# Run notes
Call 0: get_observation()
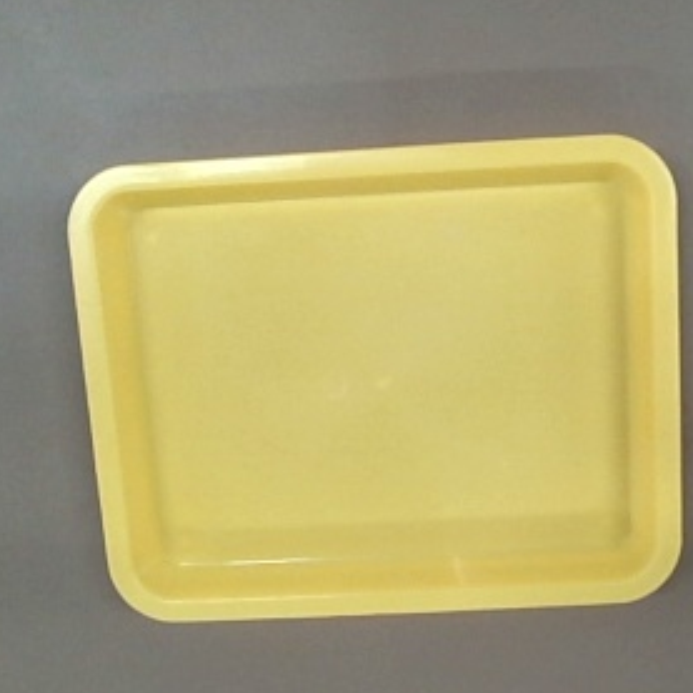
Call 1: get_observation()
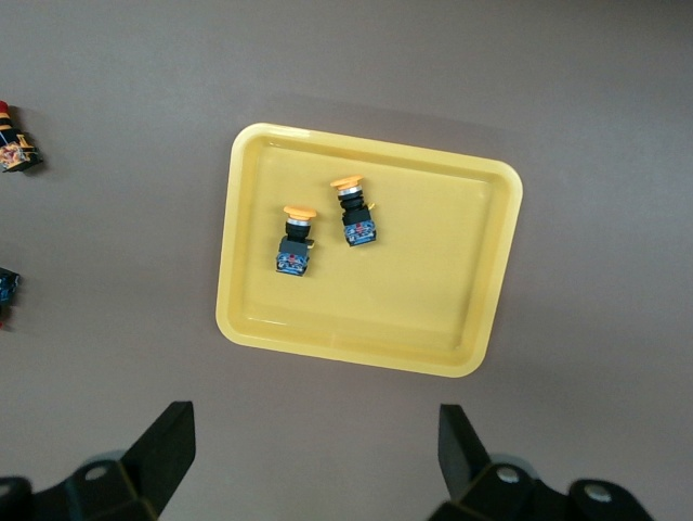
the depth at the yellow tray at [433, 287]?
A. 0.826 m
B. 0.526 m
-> B
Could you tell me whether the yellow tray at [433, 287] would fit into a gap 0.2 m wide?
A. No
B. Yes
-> A
